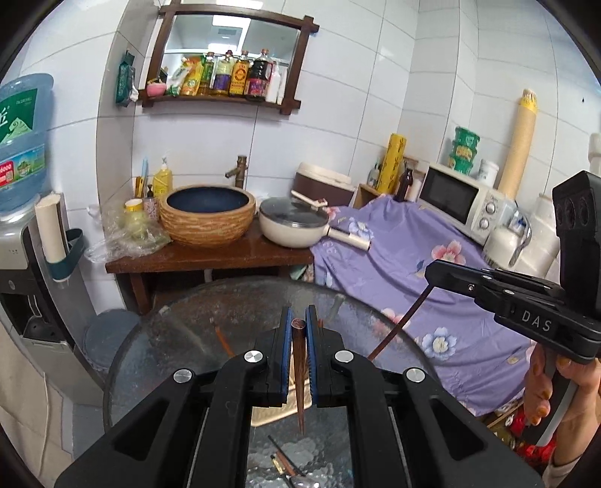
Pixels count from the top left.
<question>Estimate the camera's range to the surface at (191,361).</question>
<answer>0.415 meters.</answer>
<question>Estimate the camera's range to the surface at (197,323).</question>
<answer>0.508 meters.</answer>
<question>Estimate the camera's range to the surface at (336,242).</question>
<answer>0.932 meters.</answer>
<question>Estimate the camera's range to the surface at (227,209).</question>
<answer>0.957 meters.</answer>
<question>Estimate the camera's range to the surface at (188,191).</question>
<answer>0.907 meters.</answer>
